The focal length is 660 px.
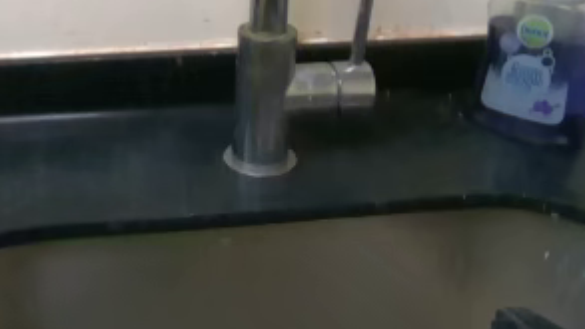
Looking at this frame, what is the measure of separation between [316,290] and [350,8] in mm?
205

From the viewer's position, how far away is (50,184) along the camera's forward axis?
37.9 cm

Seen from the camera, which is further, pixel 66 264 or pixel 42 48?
pixel 42 48

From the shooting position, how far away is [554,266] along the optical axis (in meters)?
0.427

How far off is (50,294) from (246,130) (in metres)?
0.150

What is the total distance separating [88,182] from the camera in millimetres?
384

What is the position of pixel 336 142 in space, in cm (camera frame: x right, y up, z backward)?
(2.7, 1.5, -45.0)

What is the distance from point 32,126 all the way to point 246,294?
7.34 inches

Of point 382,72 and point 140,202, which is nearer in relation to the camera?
point 140,202

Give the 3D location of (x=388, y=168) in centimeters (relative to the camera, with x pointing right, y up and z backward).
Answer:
(5.7, -0.1, -43.0)

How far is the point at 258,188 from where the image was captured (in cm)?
39.5

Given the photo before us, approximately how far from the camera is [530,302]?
1.441 ft

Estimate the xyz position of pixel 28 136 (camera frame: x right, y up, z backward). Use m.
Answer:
(-0.179, 0.018, -0.423)

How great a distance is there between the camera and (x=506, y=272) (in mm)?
435

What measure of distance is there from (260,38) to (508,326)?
29.1 centimetres

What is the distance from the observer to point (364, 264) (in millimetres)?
412

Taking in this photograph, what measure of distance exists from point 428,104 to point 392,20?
0.221 ft

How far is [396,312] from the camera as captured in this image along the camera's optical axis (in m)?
0.437

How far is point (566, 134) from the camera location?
1.566ft

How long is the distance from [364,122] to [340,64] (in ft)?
0.268

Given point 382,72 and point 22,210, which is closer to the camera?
point 22,210
